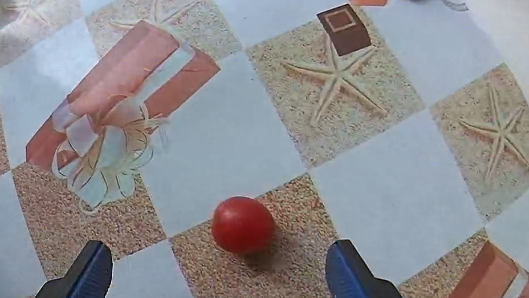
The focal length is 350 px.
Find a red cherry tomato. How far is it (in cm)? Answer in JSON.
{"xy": [243, 228], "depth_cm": 12.7}
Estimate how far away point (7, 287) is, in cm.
15.0
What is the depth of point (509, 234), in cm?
12.1
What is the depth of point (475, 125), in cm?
13.5
